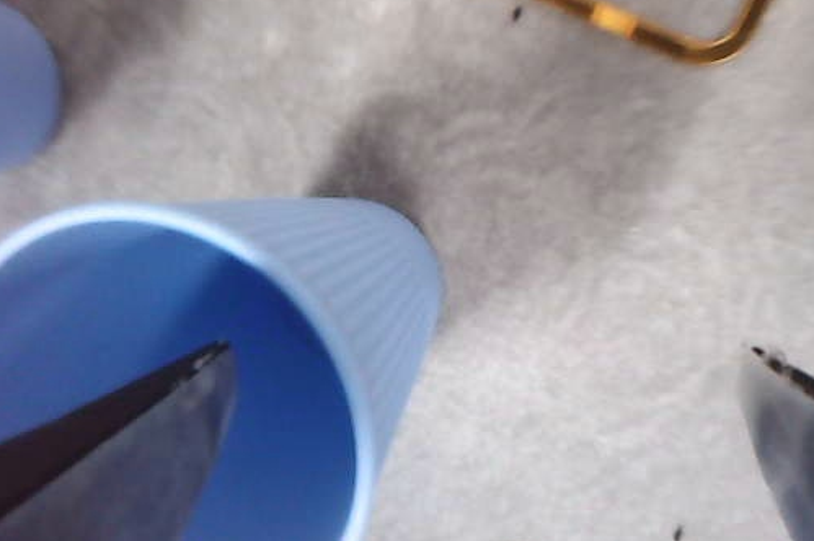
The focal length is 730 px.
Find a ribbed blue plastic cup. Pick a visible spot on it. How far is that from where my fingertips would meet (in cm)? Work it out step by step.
Where the fingertips would meet: pixel (501, 362), depth ~ 13.4 cm
Ribbed blue plastic cup: pixel (12, 69), depth ~ 21.1 cm
Forward = object depth - fingertip depth = 21.1 - 13.4 = 7.7 cm
Right of the fingertips ~ -14.0 cm
Down from the fingertips ~ -6.9 cm
Straight-line distance = sqrt(forward**2 + right**2 + down**2) = sqrt(7.7**2 + (-14.0)**2 + (-6.9)**2) = 17.4 cm
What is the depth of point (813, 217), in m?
0.210
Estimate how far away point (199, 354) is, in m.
0.118
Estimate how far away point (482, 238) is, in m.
0.225
